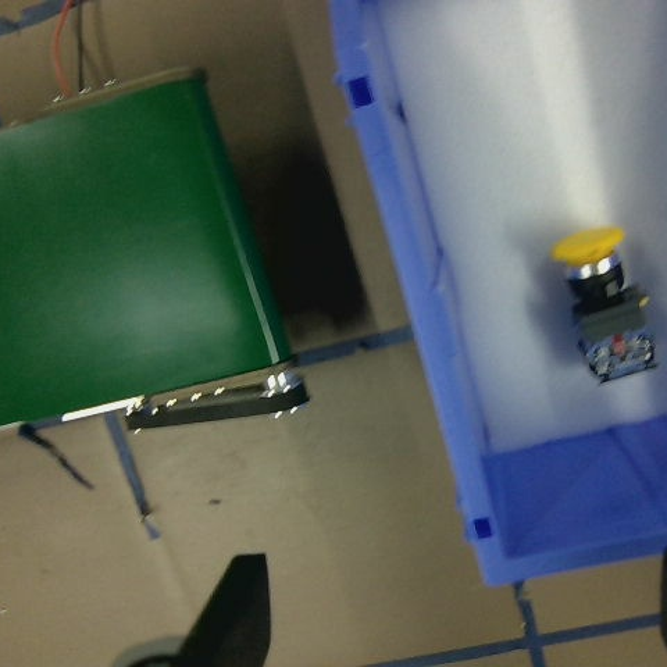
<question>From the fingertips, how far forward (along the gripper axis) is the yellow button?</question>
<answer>Approximately 17.8 cm</answer>
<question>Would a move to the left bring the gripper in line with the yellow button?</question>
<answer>No</answer>
